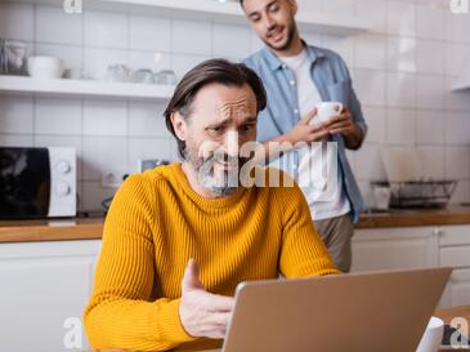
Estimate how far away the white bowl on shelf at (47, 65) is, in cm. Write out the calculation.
Edges: (27, 67), (63, 67)
Real size ≈ 14.5 cm
Size in the image = 63 - 27 = 36 px
Focal length ≈ 570 px
Depth = focal length * real size / size in the image = 570 * 14.5 / 36 = 229.6 cm
